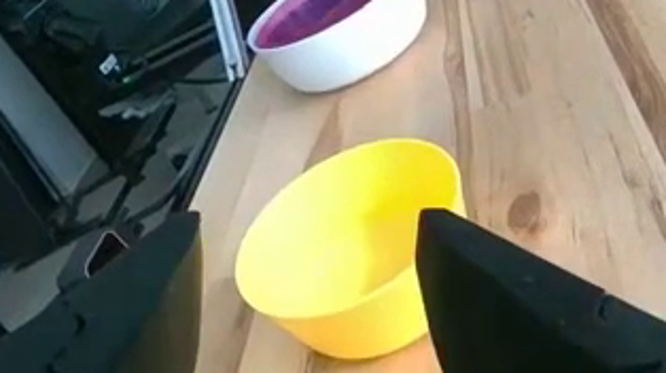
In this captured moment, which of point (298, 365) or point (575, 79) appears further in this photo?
point (575, 79)

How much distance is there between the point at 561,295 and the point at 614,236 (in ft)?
0.86

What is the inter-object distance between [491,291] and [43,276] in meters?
2.92

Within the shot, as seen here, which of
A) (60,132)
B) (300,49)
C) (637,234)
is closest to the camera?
(637,234)

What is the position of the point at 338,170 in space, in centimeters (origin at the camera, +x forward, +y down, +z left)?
(39.0, -0.9, -0.2)

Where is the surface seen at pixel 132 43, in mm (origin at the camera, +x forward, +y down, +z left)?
(916, -197, 278)

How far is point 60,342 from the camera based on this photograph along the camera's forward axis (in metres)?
0.06

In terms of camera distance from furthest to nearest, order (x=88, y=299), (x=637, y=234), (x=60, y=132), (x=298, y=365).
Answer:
(x=60, y=132) > (x=298, y=365) > (x=637, y=234) > (x=88, y=299)

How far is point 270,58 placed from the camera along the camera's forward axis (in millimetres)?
553

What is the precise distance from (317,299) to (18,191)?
2675mm

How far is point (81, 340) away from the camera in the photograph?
2.52 inches

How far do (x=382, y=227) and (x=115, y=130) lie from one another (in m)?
2.78

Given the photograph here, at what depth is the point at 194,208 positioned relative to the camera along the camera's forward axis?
1.770 ft

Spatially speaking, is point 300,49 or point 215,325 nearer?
point 215,325

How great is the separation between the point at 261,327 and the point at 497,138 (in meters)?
0.17

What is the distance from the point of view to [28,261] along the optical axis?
9.505 ft

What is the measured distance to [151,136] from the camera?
3003 millimetres

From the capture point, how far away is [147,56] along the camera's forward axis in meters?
0.90

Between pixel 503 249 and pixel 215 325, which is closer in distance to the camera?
pixel 503 249

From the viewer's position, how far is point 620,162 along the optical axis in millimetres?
356

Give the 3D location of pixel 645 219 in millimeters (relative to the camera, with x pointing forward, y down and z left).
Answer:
(321, 13, -136)

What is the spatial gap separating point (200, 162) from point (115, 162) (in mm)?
2526

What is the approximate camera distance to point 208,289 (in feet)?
1.46
